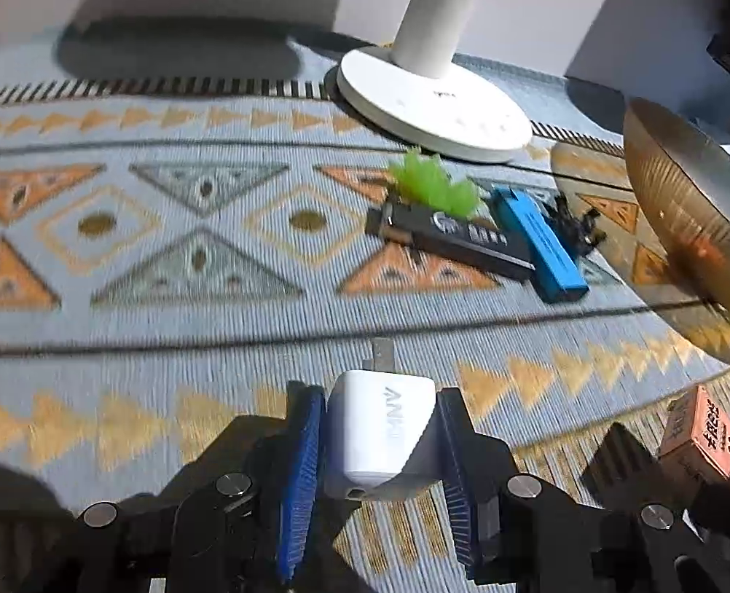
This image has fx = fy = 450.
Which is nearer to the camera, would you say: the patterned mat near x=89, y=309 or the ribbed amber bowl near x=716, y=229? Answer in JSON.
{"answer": "patterned mat"}

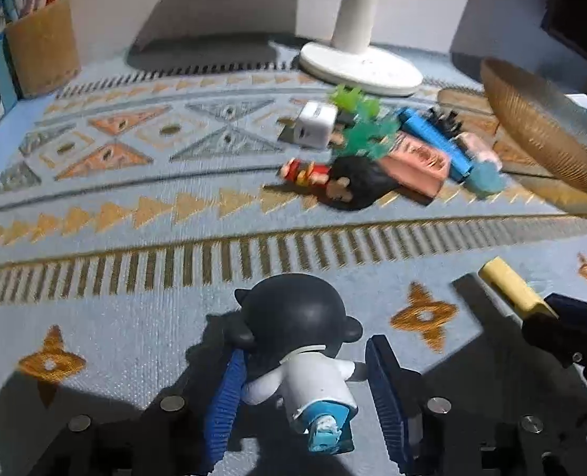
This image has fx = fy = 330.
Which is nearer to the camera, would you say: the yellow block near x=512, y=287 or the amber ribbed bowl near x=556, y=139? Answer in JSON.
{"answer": "yellow block"}

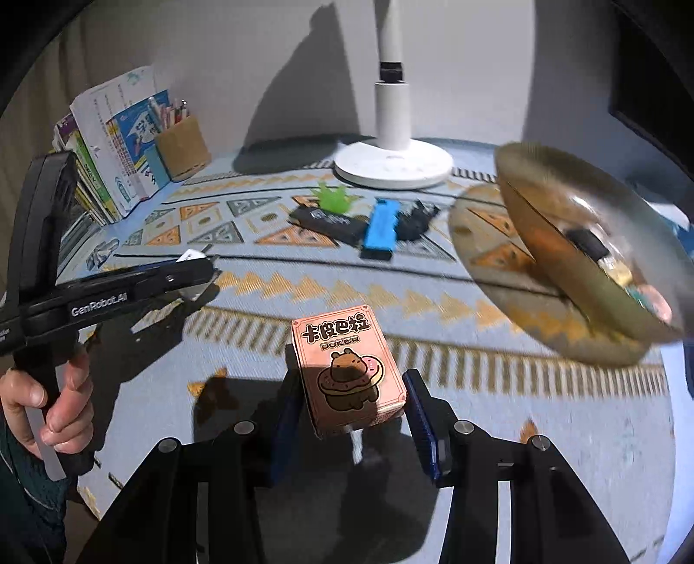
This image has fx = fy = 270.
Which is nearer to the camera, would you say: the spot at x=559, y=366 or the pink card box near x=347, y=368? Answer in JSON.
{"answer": "pink card box near x=347, y=368"}

